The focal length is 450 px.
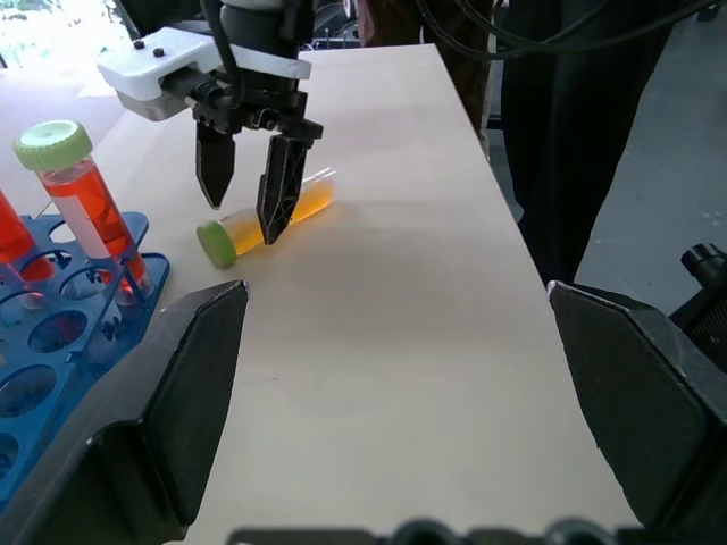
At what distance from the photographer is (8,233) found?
0.272 meters

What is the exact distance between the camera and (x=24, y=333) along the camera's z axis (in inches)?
9.51

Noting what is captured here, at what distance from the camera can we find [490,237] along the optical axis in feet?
1.164

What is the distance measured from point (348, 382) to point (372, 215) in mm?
161

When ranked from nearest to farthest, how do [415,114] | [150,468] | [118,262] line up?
[150,468] → [118,262] → [415,114]

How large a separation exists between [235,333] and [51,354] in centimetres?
19.4

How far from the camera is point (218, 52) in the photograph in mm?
241

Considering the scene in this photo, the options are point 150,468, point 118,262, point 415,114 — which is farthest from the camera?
point 415,114

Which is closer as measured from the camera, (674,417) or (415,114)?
(674,417)

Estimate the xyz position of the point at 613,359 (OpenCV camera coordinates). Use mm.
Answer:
(44, 15, 78)

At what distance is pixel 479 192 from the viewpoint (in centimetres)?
40.0

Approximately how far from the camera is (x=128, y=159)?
463mm

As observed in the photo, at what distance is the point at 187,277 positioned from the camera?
328 millimetres

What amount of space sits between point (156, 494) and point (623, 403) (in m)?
0.076

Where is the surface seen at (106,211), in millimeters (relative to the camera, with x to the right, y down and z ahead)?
(-158, -38, 273)

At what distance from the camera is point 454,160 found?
1.453 feet

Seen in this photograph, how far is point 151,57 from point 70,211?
10.4 centimetres

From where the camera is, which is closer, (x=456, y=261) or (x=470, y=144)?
(x=456, y=261)

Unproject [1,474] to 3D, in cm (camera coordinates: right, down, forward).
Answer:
(-15.9, 8.9, 19.5)

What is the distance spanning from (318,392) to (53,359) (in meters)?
0.139

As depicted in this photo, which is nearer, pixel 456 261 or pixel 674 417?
pixel 674 417

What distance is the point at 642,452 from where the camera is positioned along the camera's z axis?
0.070 metres

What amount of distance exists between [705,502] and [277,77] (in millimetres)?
269
